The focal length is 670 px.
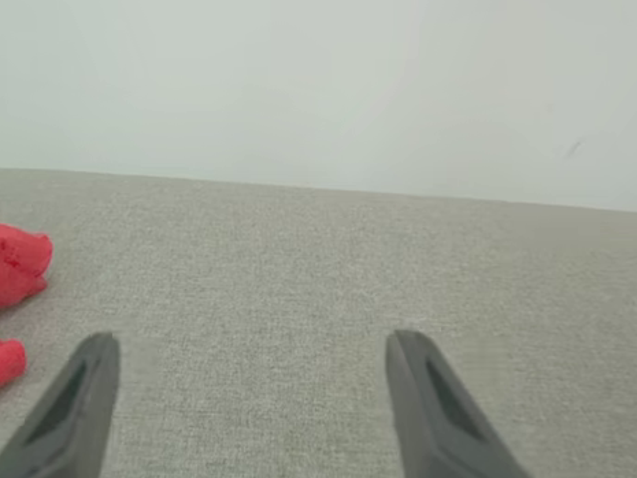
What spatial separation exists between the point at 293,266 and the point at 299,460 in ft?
0.449

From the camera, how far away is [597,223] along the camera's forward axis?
0.460 m

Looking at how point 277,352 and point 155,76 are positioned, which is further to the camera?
point 155,76

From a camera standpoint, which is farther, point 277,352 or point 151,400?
point 277,352

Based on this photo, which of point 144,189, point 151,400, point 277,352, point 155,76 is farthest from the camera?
point 155,76

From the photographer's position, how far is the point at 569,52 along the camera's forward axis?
0.625 metres

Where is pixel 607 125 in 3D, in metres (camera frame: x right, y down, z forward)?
(0.258, -0.100, 0.652)

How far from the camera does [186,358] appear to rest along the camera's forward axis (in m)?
0.272

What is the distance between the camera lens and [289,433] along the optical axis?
0.242 meters

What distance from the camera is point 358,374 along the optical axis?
0.276 metres

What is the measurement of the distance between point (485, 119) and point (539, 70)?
2.29 inches

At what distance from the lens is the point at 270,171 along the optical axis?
2.128 feet

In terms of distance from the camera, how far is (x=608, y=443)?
258 millimetres

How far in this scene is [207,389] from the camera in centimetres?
25.7

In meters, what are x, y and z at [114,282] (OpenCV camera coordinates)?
(-0.101, 0.021, 0.321)

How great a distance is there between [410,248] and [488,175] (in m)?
0.304

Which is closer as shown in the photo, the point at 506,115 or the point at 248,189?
the point at 248,189

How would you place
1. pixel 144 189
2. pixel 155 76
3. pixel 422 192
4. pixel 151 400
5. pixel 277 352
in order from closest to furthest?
pixel 151 400 → pixel 277 352 → pixel 144 189 → pixel 155 76 → pixel 422 192

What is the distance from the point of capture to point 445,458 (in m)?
0.086

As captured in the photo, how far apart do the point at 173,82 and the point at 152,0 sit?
0.069m

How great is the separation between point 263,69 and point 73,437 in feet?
1.833

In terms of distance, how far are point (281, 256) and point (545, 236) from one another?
170 millimetres

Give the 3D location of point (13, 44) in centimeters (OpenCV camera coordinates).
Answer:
(-27.0, -17.2, 58.9)
